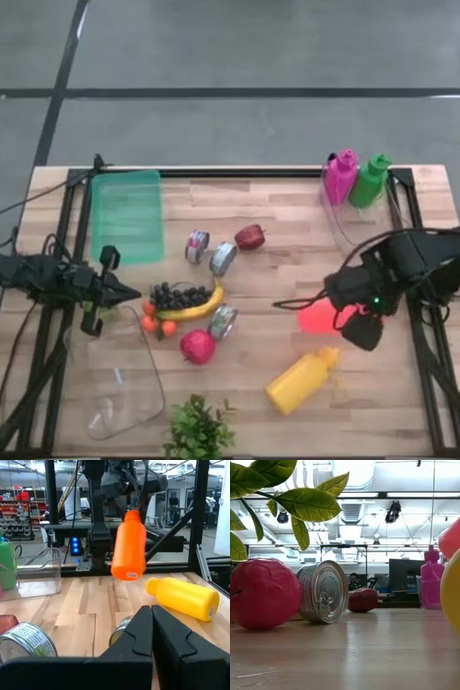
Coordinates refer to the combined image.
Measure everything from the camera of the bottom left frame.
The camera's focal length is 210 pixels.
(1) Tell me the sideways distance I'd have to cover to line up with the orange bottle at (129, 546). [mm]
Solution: 19 millimeters to the left, approximately.
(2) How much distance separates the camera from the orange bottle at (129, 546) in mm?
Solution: I'd estimate 469 millimeters.
